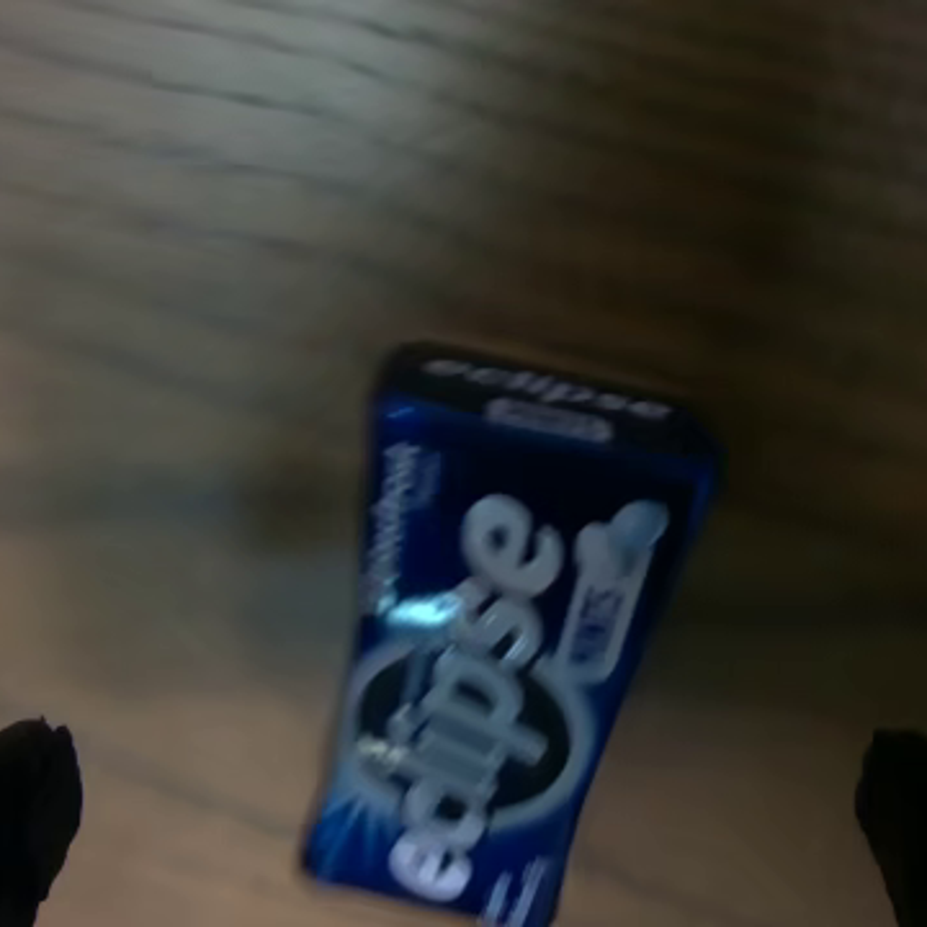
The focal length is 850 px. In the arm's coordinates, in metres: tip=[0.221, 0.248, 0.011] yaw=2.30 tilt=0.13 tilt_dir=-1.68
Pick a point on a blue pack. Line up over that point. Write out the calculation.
Blue pack: pixel (508, 632)
Where the gripper would land: (486, 688)
Offset right in the image: about 0.002 m
Offset up in the image: about 0.009 m
Image right, in the arm's axes = (cos(yaw), sin(yaw)) = (cos(2.30), sin(2.30)) = (-0.666, 0.746)
Image up, in the arm's axes = (-sin(yaw), cos(yaw)) = (-0.746, -0.666)
Move = offset right * image right + offset up * image up = 0.002 * (-0.666, 0.746) + 0.009 * (-0.746, -0.666) = (-0.008, -0.005) m
Goal = tip + move = (0.221, 0.248) + (-0.008, -0.005) = (0.213, 0.243) m
Distance to move = sqrt((-0.008)^2 + (-0.005)^2) = 0.009 m
Lined up already (within 0.02 m)? 0.009 < 0.02, so yes
